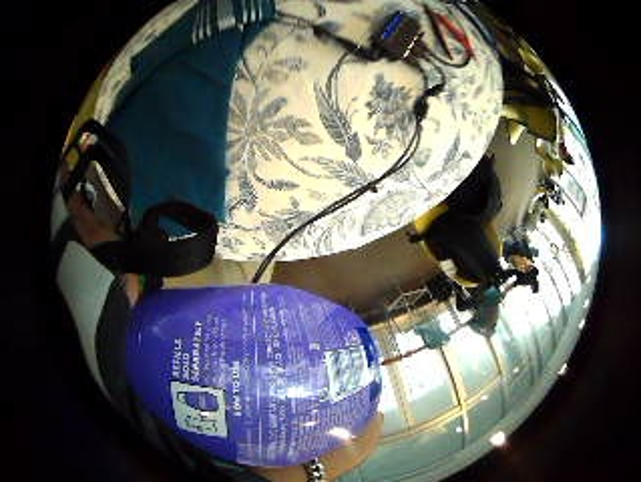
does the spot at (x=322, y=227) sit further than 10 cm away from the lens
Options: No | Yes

Yes

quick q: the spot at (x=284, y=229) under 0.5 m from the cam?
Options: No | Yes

Yes

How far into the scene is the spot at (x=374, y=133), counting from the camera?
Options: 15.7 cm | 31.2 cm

15.7 cm

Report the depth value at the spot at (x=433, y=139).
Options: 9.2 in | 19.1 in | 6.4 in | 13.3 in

6.4 in

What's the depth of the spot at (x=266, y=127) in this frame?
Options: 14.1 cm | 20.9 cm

14.1 cm

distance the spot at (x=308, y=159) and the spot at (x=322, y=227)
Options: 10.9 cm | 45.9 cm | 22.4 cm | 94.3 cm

10.9 cm

